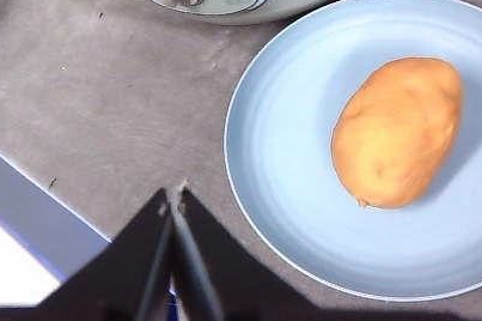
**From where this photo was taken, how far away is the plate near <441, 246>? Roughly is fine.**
~0.31 meters

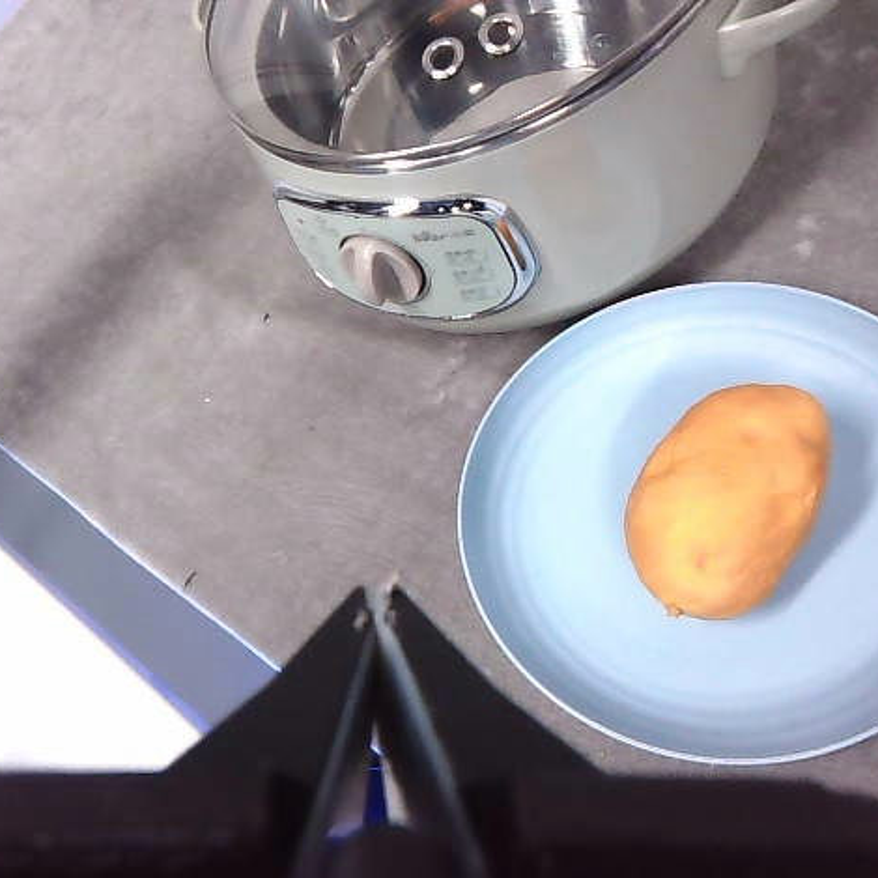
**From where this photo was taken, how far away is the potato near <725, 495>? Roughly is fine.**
~0.29 meters

